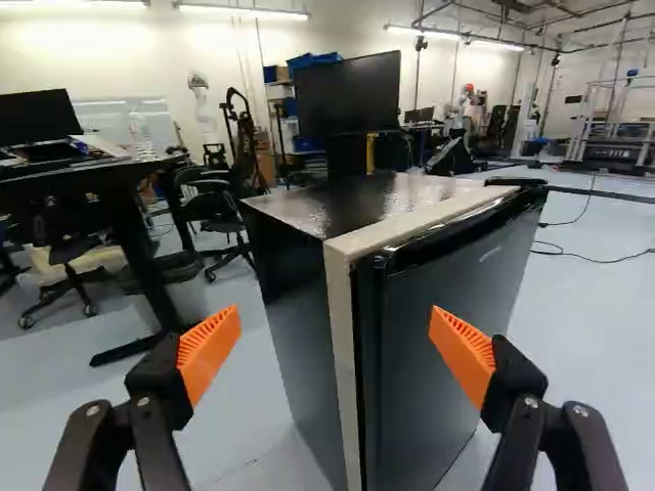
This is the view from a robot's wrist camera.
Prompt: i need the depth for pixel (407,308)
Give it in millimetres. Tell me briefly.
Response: Estimated at 271 millimeters.

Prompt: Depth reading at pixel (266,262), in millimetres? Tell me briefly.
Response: Close to 487 millimeters.

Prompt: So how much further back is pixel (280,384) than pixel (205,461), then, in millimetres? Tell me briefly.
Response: by 237 millimeters

